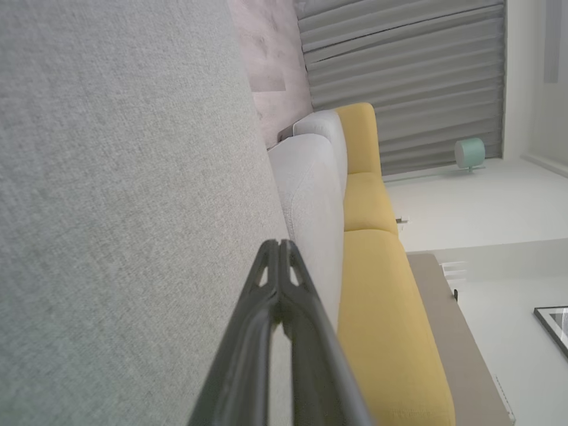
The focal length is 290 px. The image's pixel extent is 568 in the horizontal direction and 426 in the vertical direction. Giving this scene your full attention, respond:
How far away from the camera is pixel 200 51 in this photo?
0.239m

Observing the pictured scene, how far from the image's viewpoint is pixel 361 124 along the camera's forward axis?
2.758m

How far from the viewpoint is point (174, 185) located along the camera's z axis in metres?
0.173

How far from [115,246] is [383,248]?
151.6 centimetres

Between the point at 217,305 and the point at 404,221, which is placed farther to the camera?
the point at 404,221

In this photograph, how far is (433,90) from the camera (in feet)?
10.695

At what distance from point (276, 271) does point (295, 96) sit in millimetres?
2661

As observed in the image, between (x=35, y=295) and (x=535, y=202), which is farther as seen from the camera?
(x=535, y=202)

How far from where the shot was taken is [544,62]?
9.269ft

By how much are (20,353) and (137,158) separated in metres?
0.097

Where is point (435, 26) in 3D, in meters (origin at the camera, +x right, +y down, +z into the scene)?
(1.556, -1.926, 3.025)

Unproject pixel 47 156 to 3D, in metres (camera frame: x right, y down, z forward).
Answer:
(-0.090, -0.022, 0.106)

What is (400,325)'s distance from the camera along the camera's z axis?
996 mm

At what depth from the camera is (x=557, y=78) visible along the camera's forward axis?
2688 mm

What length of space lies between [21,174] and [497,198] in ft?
9.888

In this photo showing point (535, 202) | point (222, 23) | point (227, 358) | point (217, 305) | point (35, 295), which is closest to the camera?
point (227, 358)

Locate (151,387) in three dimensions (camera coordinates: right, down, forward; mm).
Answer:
(-66, 87, 136)

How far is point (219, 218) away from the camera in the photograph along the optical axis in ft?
0.717

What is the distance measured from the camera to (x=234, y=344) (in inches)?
2.44

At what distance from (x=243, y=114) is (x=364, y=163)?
8.675 ft

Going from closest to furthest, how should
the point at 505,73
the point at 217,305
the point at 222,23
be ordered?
the point at 217,305, the point at 222,23, the point at 505,73

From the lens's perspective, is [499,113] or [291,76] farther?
[499,113]

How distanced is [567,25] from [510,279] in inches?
92.78
